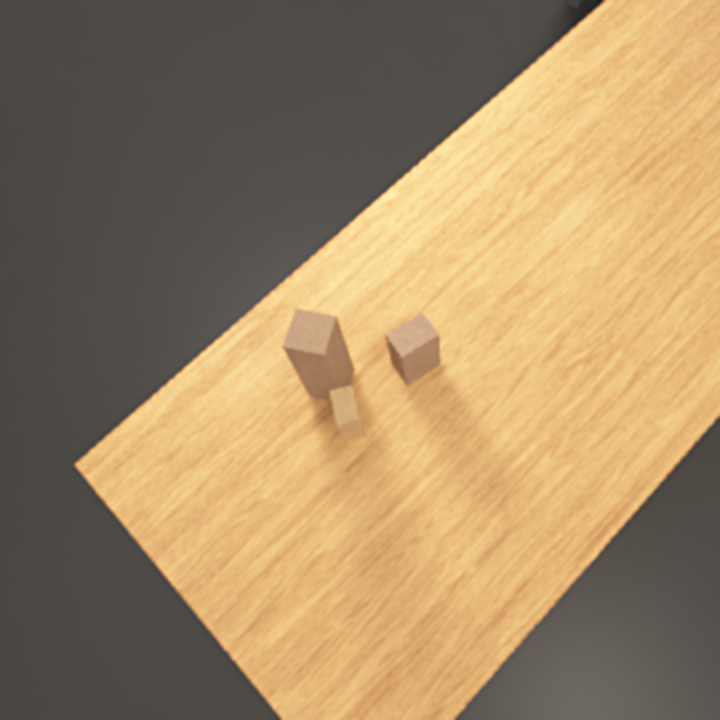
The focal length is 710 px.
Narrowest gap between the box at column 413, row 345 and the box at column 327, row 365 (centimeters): 6
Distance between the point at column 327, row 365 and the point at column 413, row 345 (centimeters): 14
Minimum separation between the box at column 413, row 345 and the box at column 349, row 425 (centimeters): 8
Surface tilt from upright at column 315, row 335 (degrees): 90
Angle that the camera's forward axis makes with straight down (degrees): 24
